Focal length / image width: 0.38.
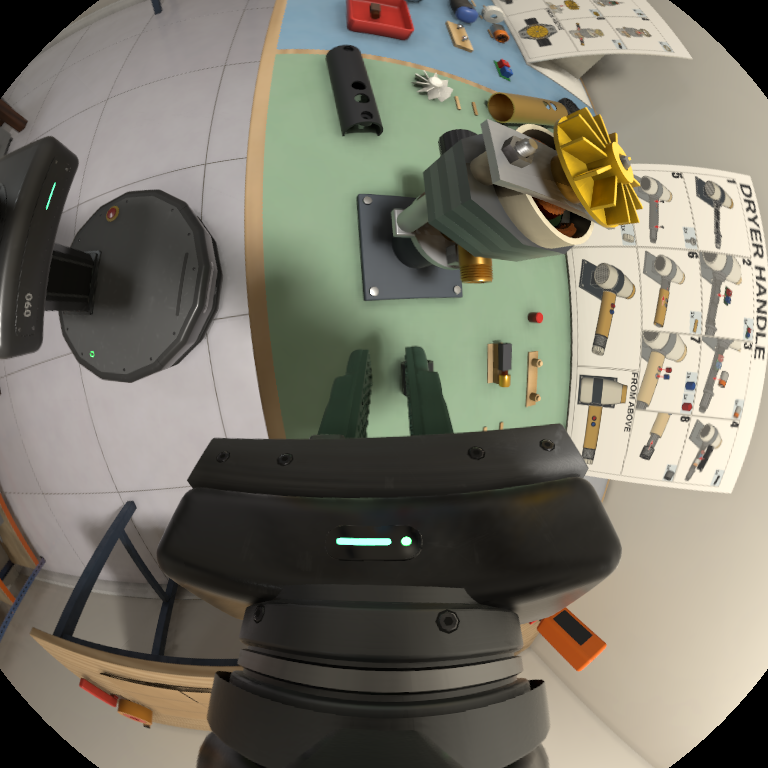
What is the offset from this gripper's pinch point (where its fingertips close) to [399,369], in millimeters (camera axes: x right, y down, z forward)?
(11, -1, 81)

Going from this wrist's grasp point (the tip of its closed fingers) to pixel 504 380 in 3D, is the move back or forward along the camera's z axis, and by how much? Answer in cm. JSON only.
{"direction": "forward", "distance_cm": 9.8}

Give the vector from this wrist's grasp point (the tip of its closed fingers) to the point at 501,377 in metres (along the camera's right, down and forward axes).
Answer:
(0.111, 0.006, 0.099)

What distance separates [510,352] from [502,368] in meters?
0.02

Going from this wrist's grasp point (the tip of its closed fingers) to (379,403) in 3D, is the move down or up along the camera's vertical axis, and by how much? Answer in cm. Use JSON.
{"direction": "down", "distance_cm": 2.8}

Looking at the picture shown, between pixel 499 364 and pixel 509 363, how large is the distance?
0.01 meters

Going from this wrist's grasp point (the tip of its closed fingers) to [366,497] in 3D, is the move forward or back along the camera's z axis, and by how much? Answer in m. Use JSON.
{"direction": "back", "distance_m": 0.100}

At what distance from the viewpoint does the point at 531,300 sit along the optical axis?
28.0 centimetres

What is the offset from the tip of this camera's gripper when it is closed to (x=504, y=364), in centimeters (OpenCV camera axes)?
(11.2, -0.7, 9.4)

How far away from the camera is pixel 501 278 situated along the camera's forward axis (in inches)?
10.27

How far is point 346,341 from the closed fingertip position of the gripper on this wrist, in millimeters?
72

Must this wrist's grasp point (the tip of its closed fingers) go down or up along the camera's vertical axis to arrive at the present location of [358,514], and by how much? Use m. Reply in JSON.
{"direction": "down", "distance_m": 0.039}

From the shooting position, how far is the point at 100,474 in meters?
0.75

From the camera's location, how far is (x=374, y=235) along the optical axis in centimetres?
20.5

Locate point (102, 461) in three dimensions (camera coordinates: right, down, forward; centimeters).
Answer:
(-115.5, 31.8, 74.8)

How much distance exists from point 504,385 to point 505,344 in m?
0.04

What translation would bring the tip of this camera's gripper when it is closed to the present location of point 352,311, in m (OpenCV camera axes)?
(-0.027, -0.045, 0.057)

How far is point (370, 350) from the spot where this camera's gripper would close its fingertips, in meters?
0.07

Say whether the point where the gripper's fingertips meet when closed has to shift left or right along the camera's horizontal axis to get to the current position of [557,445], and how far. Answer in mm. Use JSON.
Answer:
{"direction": "right", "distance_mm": 45}

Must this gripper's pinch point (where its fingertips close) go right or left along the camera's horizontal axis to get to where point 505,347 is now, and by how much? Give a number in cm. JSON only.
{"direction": "right", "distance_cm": 11.2}
